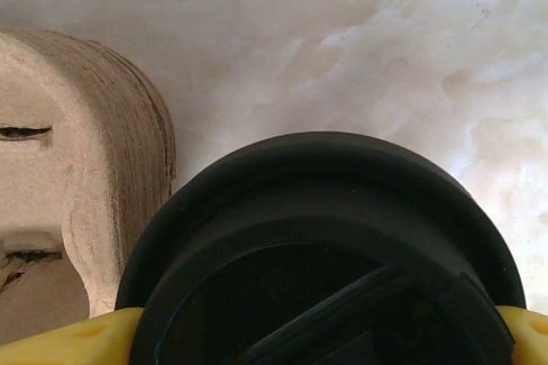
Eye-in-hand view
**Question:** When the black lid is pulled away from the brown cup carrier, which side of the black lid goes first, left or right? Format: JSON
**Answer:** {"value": "right"}

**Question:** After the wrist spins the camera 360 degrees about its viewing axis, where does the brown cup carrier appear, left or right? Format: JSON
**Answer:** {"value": "left"}

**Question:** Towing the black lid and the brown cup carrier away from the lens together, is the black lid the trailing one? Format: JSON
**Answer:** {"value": "yes"}

